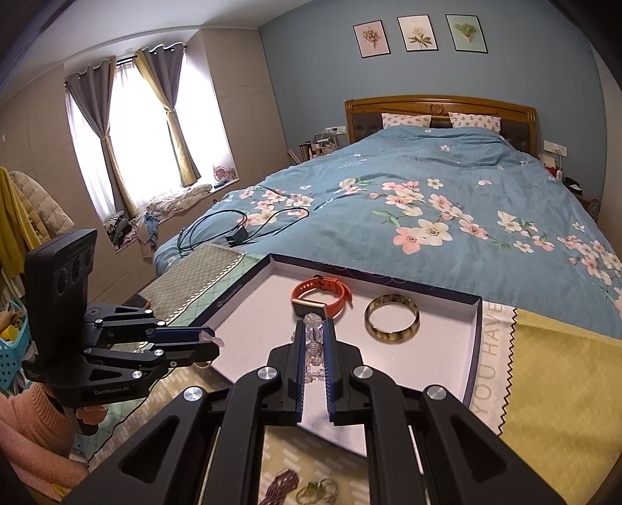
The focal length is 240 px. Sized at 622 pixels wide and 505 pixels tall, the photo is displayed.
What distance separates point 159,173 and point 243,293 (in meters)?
2.426

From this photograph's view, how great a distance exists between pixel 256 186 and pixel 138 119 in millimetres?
1832

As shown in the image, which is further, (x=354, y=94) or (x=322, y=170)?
(x=354, y=94)

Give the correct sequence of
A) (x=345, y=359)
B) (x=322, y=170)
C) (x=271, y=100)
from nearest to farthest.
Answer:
1. (x=345, y=359)
2. (x=322, y=170)
3. (x=271, y=100)

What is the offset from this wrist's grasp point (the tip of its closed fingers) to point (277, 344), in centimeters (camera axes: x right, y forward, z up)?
(-4.0, 12.6, -4.8)

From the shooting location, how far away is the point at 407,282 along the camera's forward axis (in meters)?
0.255

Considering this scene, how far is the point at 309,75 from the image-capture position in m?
1.962

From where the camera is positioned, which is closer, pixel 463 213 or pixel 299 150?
pixel 463 213

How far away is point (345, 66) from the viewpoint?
1704 millimetres

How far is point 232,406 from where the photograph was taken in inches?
2.40

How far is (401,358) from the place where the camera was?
0.687ft

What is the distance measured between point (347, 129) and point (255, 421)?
252.3cm

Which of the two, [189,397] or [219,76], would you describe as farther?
[219,76]

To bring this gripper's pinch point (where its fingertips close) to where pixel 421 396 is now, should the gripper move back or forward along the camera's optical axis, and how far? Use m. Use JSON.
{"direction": "back", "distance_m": 0.064}

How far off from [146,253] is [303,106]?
224.6 centimetres

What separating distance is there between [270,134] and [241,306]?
9.019 ft

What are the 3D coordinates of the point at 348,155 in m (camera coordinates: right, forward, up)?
(0.224, 1.361, 0.705)

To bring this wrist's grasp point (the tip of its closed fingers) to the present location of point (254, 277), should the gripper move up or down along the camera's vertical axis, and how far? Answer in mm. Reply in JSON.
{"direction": "up", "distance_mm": 24}

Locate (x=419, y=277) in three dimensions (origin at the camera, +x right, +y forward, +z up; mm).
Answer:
(198, 410, -16)

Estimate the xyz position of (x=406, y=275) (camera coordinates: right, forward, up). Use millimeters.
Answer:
(177, 424, -12)

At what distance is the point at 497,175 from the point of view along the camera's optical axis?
0.807m

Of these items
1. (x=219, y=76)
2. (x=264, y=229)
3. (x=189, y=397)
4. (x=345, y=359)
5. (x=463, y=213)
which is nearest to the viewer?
(x=189, y=397)

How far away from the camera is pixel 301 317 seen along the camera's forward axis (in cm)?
28.1

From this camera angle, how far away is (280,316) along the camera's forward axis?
29.1cm

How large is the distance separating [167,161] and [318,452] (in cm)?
269.8

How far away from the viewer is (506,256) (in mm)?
386

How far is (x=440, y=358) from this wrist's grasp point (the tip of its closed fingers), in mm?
151
